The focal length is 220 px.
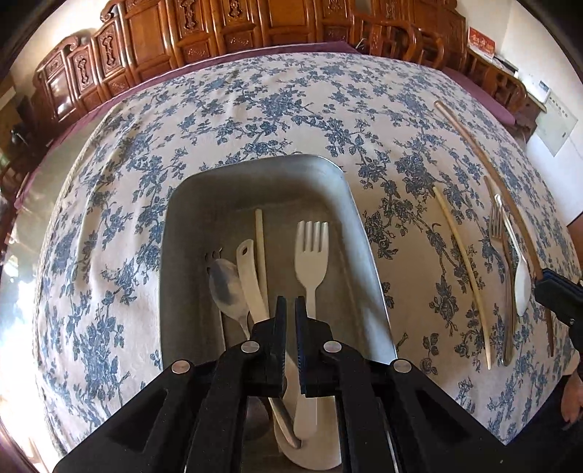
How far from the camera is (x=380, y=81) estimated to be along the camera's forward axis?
321mm

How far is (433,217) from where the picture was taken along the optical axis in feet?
0.61

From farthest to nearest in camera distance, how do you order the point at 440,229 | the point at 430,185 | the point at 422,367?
the point at 430,185 > the point at 440,229 > the point at 422,367

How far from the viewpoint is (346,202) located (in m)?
0.14

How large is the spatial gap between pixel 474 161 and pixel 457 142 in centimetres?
4.1

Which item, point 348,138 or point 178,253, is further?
point 348,138

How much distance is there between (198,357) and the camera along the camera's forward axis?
0.432ft

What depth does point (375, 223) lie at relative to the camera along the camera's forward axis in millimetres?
186

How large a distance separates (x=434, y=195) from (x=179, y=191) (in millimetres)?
238

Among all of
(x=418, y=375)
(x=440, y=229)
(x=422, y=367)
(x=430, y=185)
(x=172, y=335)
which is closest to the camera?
(x=418, y=375)

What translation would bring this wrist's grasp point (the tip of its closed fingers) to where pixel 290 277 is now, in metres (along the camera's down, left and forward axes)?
(-0.012, 0.000, 0.035)

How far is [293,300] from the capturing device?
0.523 feet

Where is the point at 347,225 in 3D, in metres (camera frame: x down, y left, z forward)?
(-0.015, -0.039, 0.152)

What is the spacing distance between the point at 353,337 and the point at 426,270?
0.09 m

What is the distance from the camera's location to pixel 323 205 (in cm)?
18.6

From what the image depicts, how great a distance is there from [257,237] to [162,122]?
0.29 metres

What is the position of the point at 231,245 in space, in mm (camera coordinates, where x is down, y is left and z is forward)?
(-1, 48, 177)

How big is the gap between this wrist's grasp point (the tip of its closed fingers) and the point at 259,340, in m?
0.05

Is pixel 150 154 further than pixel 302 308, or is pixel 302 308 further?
pixel 150 154

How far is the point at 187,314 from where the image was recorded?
0.434 feet

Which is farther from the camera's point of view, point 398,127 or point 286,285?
point 398,127

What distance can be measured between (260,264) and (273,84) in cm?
32.6

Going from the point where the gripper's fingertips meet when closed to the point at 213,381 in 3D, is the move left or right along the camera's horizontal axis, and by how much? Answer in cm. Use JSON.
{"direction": "left", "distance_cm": 2.5}

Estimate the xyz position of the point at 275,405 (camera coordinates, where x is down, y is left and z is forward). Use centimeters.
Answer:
(10.4, 1.0, 12.0)

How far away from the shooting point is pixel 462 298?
15.2 cm

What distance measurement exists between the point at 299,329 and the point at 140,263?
0.550 feet

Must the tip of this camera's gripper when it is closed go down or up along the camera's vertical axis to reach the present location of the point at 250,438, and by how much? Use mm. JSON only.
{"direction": "down", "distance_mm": 100}
